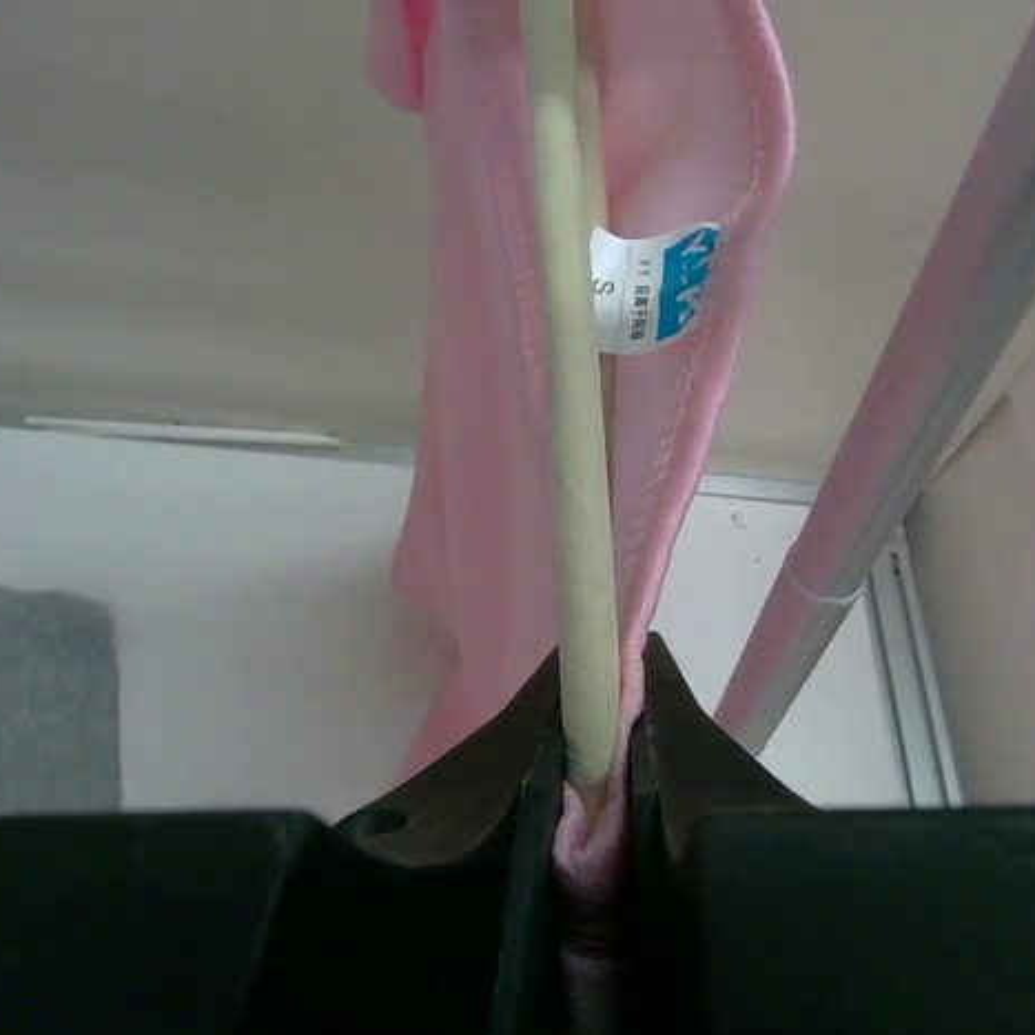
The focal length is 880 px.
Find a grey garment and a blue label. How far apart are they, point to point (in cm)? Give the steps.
Grey garment: pixel (23, 663), depth ≈ 58.3 cm
Blue label: pixel (688, 255), depth ≈ 14.4 cm
Difference across the image ≈ 44.5 cm
Depth difference = 58.3 - 14.4 = 43.9 cm
Distance = √(difference across the image² + depth difference²) = √(44.5² + 43.9²) = 62.5 cm
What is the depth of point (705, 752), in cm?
9.2
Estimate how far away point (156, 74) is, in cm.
47.9
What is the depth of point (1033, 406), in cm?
69.2
